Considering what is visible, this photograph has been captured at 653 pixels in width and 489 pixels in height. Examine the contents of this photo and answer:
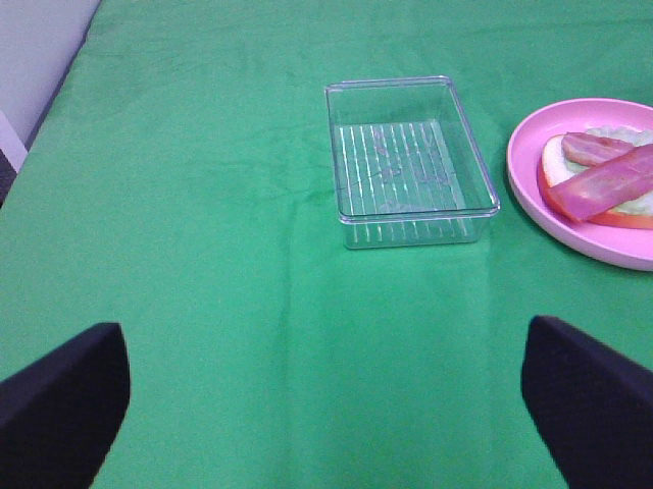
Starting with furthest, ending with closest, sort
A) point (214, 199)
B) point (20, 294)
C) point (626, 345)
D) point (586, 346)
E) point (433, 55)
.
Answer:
point (433, 55) > point (214, 199) > point (20, 294) > point (626, 345) > point (586, 346)

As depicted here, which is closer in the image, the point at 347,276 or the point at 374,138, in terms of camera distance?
the point at 347,276

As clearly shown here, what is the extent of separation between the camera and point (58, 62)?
65.1 centimetres

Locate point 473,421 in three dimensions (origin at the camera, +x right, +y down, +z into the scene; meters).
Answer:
(0.103, 0.138, 0.351)

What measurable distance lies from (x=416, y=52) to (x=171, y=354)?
483 millimetres

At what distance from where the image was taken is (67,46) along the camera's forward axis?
2.202 ft

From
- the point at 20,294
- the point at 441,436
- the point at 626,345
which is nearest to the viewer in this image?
the point at 441,436

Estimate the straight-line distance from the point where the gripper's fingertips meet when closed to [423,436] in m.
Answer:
0.261

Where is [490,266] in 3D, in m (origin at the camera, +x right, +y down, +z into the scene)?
(0.142, 0.038, 0.434)

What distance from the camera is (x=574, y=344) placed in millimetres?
101

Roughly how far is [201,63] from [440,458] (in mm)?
533

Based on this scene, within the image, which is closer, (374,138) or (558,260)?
(558,260)

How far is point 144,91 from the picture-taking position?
2.012 feet

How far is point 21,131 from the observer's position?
1.880ft

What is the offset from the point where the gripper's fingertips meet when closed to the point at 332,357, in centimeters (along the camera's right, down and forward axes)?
(0.6, 7.1, 26.2)

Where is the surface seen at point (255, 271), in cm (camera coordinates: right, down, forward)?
(-6.0, 4.3, 43.6)

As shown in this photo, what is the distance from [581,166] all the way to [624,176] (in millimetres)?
40

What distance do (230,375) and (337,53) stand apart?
0.448 meters

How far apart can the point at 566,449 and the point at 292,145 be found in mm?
465

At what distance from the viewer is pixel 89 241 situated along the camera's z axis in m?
0.462

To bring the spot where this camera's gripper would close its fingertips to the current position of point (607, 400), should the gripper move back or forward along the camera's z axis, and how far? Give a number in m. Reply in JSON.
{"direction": "back", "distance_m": 0.030}

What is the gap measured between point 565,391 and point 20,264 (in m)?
0.465

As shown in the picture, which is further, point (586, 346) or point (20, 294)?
point (20, 294)

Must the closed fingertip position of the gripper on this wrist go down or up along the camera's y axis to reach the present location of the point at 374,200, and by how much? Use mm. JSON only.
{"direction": "up", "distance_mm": 53}

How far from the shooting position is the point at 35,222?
47.8 centimetres

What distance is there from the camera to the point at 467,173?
474mm

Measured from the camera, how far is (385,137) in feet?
1.793
